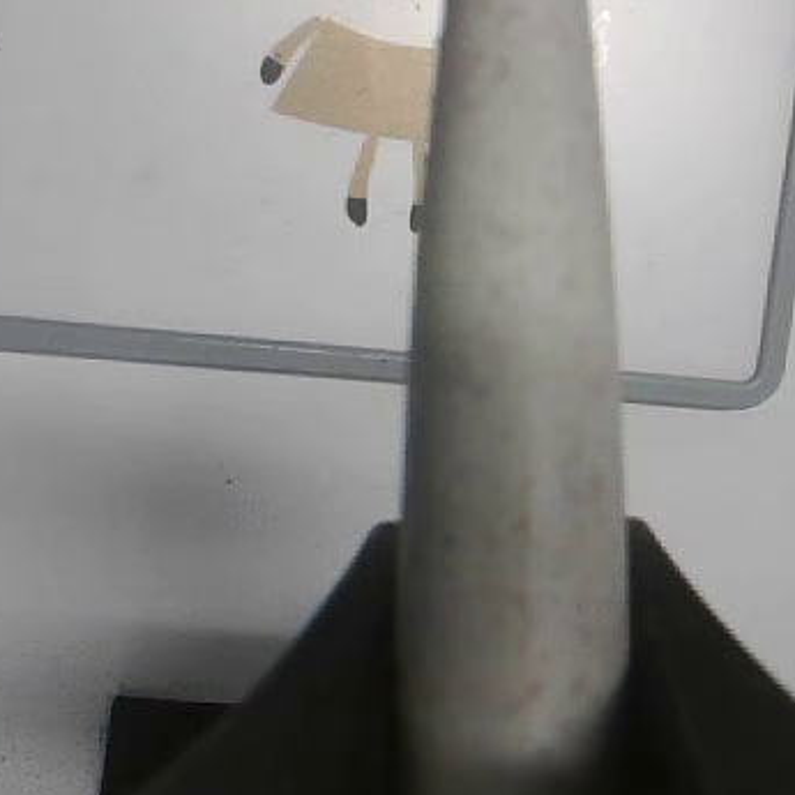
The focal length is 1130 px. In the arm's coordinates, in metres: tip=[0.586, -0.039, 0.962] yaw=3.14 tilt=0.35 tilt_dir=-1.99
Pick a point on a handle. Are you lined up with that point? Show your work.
Handle: at (508, 374)
Where the gripper would land: (512, 614)
Offset right in the image ≈ -0.005 m
Offset up in the image ≈ 0.029 m
Image right, in the arm's axes = (cos(yaw), sin(yaw)) = (cos(3.14), sin(3.14)) = (-1.000, 0.002)
Image up, in the arm's axes = (-sin(yaw), cos(yaw)) = (-0.002, -1.000)
Move = offset right · image right + offset up · image up = -0.005 · (-1.000, 0.002) + 0.029 · (-0.002, -1.000) = (0.005, -0.029) m
New position = tip + move = (0.586, -0.039) + (0.005, -0.029) = (0.591, -0.068) m
Length of the move = √(0.005² + (-0.029)²) = 0.029 m
Lined up (within 0.02 m)? 0.029 ≥ 0.02, so no
